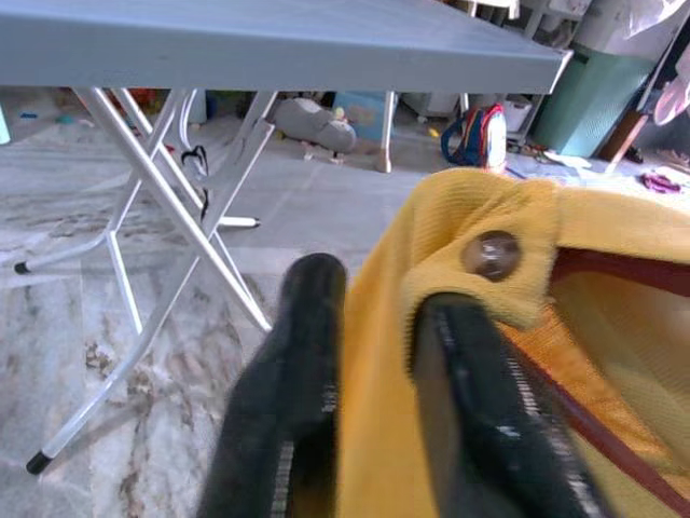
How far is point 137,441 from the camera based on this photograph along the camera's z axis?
2.573ft

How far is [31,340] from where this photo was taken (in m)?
0.883

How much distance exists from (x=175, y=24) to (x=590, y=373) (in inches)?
13.34

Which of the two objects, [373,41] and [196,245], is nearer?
[373,41]

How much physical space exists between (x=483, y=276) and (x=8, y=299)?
3.793ft

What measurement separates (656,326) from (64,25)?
1.136 feet

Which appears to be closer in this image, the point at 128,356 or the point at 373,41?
the point at 373,41

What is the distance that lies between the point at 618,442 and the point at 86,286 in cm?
113.4

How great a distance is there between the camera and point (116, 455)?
76.1cm

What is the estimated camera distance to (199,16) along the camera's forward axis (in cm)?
34.0

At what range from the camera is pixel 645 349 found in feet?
0.314

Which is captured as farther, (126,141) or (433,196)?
(126,141)

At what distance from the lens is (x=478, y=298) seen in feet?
0.258

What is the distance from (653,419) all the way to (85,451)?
896 mm

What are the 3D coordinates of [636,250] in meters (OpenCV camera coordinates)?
(0.056, -0.002, 0.084)

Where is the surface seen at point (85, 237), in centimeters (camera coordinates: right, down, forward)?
(-68.5, -5.5, 112.6)

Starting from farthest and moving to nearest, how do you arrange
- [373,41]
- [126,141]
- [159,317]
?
[159,317] > [126,141] > [373,41]

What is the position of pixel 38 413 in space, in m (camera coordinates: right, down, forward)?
(-0.562, 0.280, 0.783)

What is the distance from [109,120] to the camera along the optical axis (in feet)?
1.602

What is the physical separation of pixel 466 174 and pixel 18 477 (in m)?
0.910

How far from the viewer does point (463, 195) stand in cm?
9.8

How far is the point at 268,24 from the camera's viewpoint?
1.210 ft

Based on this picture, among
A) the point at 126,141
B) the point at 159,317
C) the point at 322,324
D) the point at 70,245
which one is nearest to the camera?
the point at 322,324
